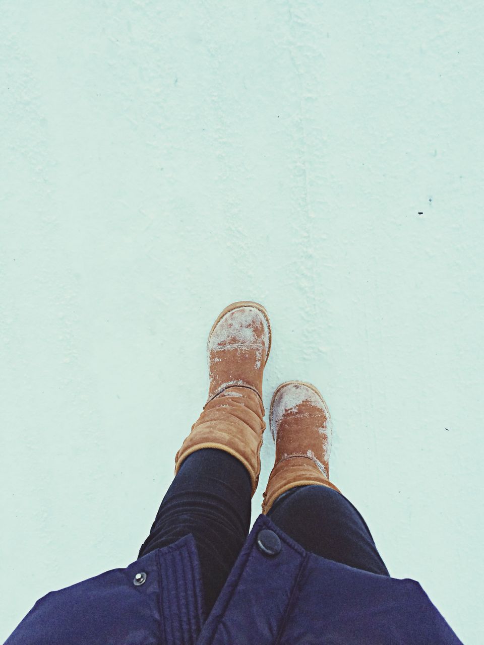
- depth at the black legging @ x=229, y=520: 73.6 centimeters
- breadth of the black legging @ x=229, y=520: 33.0 centimeters
